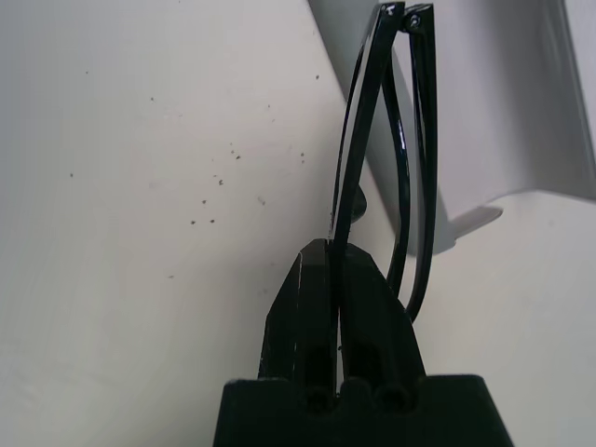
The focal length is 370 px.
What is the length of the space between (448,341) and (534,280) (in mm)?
74

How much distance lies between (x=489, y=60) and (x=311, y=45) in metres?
0.101

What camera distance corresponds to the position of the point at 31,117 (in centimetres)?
16.6

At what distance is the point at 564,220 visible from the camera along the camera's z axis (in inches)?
9.72

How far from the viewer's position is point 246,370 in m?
0.217

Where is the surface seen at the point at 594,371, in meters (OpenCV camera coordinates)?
(0.237, 0.115, 0.284)

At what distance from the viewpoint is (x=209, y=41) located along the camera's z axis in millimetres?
175

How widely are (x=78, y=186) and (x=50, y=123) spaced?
31mm

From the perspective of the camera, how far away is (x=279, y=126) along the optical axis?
191 mm

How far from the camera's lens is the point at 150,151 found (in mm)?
180

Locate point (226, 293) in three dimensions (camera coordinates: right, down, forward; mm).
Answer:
(-36, 39, 204)

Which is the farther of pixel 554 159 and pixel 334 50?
pixel 554 159

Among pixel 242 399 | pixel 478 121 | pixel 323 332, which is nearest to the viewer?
pixel 242 399

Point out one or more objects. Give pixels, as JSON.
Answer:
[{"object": "sunglasses", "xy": [425, 139]}]

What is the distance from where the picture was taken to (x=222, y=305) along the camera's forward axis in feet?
0.672

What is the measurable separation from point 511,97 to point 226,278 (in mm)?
194

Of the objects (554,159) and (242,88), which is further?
(554,159)

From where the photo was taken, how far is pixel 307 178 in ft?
0.658
